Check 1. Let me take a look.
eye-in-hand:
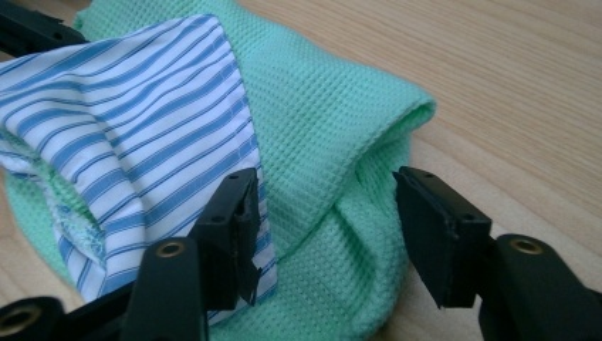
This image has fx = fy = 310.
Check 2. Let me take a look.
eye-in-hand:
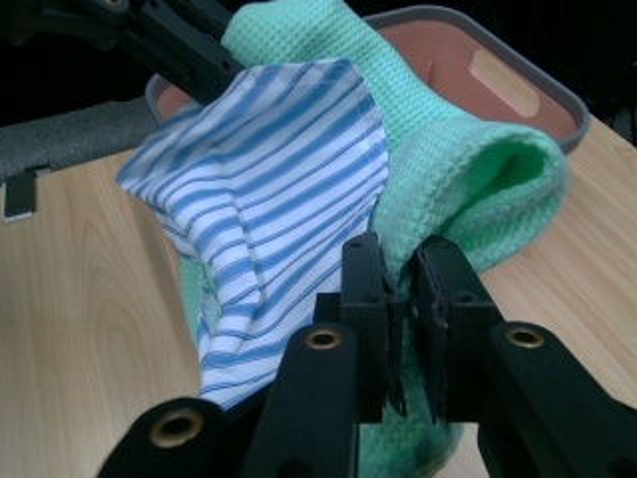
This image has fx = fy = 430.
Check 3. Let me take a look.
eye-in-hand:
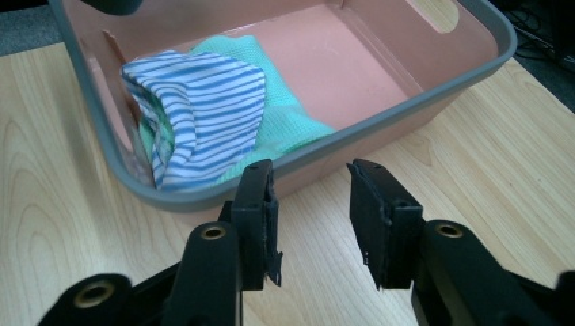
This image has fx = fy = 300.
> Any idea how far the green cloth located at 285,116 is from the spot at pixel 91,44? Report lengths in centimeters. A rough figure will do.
Estimated: 15 centimeters.
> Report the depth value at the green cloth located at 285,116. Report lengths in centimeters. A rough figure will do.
That's 22 centimeters.
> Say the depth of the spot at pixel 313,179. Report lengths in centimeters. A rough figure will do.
23 centimeters or so.
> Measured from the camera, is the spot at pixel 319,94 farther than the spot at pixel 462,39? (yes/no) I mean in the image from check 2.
no
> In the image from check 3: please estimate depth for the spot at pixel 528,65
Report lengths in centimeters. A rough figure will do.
Maybe 134 centimeters.
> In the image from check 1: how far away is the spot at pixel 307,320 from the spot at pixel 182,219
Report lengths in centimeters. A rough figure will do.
~5 centimeters
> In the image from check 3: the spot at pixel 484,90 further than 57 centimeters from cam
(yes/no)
no
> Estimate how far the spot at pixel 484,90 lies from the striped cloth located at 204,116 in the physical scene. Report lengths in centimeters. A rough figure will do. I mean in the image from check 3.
Roughly 28 centimeters in a straight line.
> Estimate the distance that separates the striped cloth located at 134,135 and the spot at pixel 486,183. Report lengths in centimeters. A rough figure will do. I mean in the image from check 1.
About 13 centimeters.
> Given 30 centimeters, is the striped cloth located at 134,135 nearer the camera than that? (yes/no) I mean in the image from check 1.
yes
